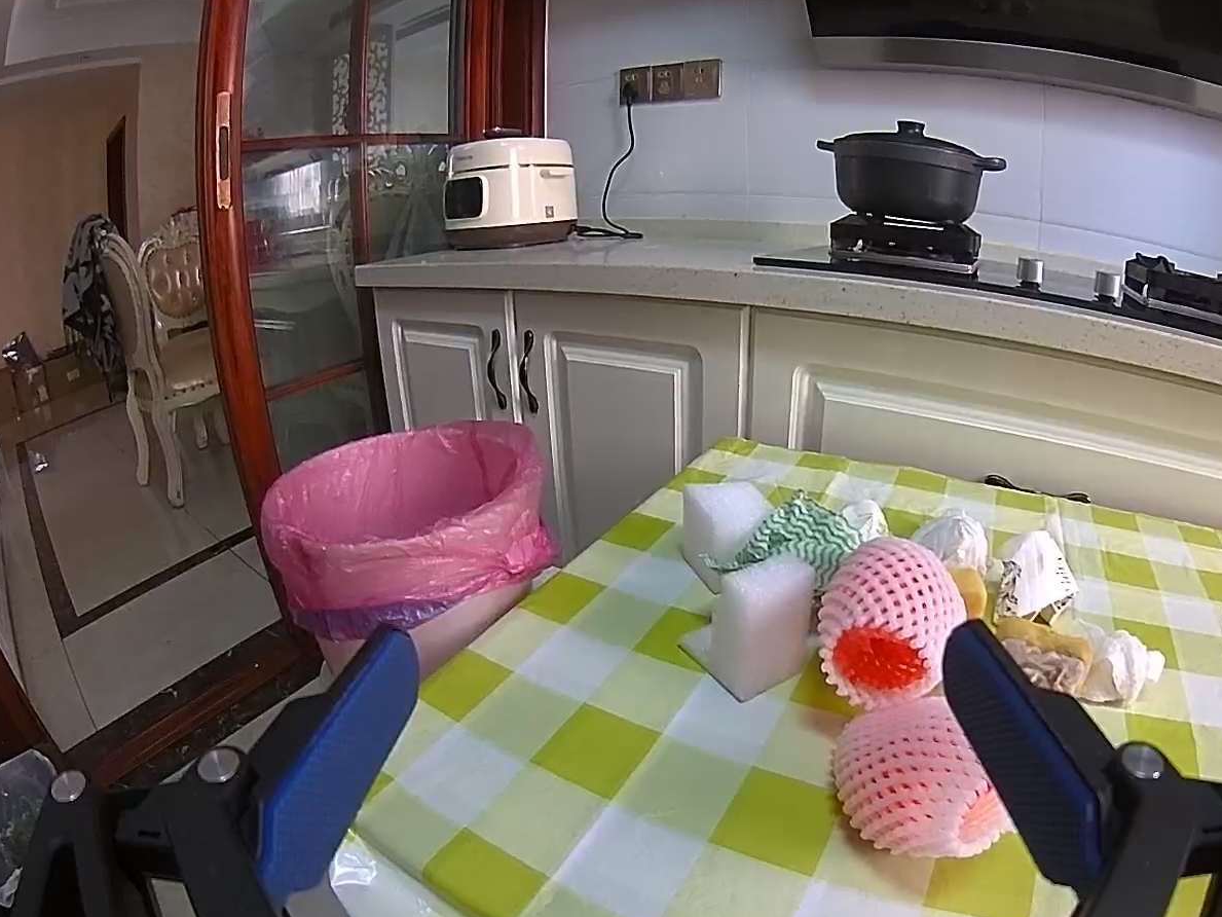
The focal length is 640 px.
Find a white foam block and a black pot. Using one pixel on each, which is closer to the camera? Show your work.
White foam block: pixel (721, 515), depth ≈ 46.1 cm
Black pot: pixel (910, 177), depth ≈ 77.6 cm
Compare the depths: 46.1 < 77.6
Answer: white foam block
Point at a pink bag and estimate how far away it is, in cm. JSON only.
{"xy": [402, 548], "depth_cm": 39.6}
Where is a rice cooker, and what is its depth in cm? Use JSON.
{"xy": [510, 190], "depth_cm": 111.5}
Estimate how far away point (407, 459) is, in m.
0.60
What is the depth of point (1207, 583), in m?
0.44
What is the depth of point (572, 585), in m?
0.49
